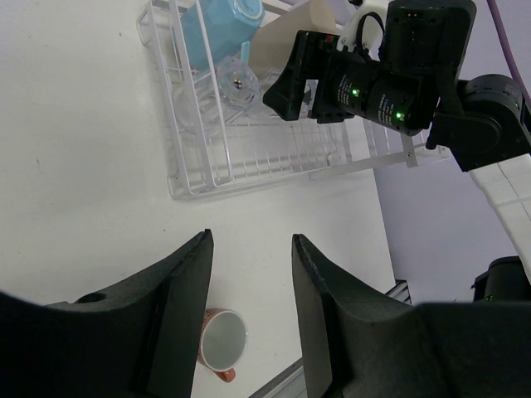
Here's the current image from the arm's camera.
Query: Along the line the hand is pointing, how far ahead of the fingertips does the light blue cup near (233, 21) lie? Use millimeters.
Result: 316 millimeters
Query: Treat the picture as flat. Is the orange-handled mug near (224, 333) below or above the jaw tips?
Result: Below
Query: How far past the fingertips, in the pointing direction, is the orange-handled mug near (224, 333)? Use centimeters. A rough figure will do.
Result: 5 centimeters
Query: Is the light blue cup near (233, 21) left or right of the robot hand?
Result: Left
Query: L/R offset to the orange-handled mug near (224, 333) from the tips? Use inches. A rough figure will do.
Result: Left: 2 inches
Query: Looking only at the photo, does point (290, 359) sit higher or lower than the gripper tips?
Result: Lower
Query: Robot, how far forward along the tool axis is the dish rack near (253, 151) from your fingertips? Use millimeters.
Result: 349 millimeters
